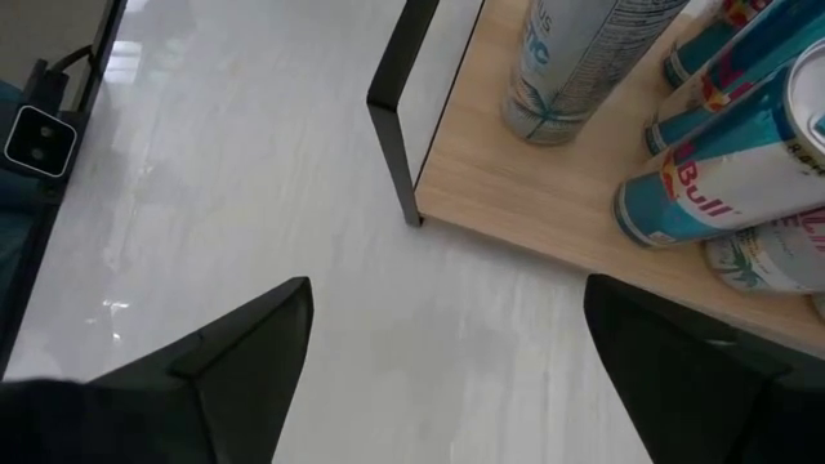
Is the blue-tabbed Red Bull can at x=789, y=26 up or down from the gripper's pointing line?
up
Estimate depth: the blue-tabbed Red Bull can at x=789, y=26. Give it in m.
approx. 0.162 m
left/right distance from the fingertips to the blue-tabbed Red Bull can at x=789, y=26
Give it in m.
0.138 m right
